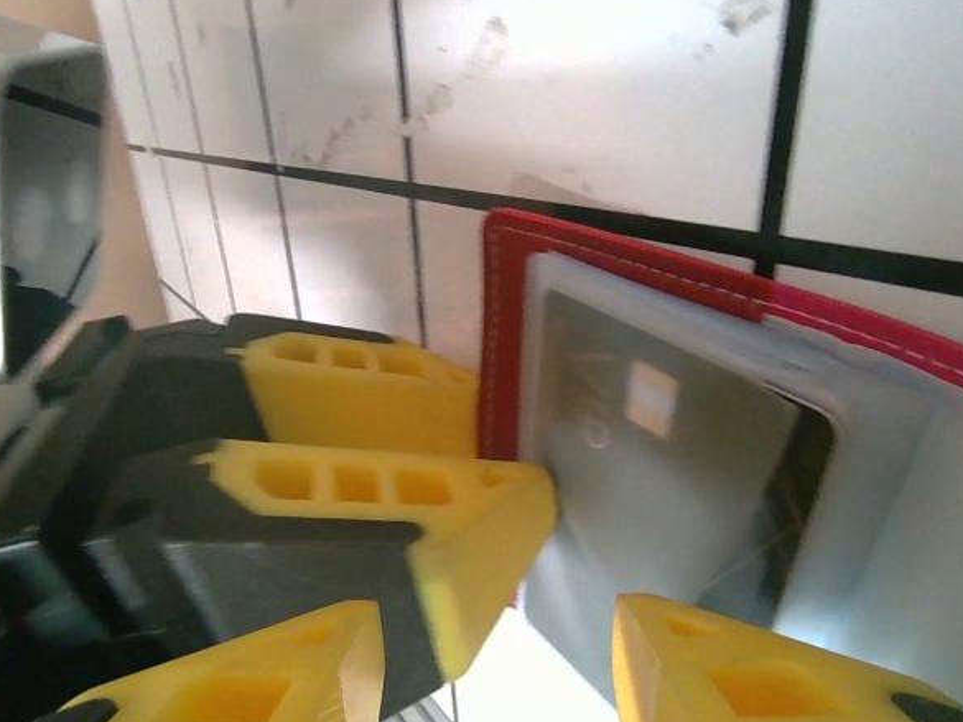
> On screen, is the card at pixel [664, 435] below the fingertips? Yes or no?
No.
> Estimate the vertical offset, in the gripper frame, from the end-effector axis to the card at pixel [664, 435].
0.8 inches up.
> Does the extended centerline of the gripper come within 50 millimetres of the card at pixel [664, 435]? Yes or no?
Yes.
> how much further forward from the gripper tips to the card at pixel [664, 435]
0.8 inches.
